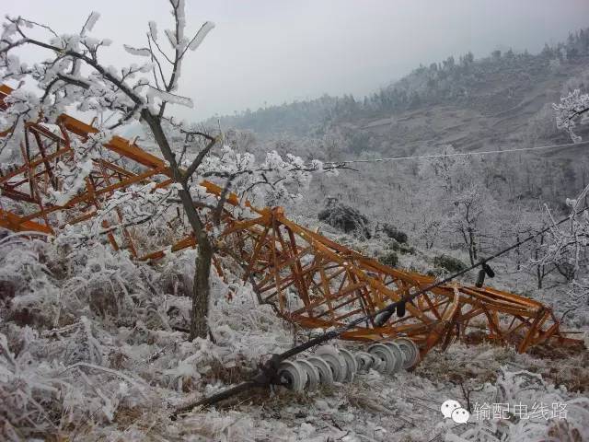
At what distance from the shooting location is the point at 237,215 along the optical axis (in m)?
4.75

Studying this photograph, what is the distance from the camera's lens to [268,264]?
6.50m

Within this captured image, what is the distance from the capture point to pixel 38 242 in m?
4.96

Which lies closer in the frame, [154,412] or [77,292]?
[154,412]

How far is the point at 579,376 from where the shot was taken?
5.13 m

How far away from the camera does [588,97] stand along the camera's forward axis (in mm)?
6988

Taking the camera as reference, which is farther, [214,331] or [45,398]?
[214,331]

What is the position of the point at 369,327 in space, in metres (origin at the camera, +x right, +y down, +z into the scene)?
(0.94, 1.33, 5.21)

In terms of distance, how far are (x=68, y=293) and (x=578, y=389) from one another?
5872 mm

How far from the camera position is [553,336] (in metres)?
6.61

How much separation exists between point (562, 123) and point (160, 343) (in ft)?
24.0

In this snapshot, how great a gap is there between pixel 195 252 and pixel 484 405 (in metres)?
3.85

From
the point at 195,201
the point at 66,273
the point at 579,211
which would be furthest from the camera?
the point at 579,211

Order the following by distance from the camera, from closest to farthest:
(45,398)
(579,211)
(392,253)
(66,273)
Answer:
(45,398)
(66,273)
(579,211)
(392,253)

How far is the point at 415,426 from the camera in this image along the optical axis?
314 centimetres

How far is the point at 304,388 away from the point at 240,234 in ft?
12.6

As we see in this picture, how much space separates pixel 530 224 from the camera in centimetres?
4578

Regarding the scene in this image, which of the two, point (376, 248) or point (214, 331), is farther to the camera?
point (376, 248)

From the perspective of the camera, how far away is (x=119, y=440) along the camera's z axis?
6.95ft

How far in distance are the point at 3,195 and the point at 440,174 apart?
5256cm

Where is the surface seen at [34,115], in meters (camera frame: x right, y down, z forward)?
(-1.83, -0.74, 2.93)

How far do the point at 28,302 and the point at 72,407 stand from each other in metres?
2.23

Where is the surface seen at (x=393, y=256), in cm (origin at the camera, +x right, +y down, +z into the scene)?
(434, 155, 1825)
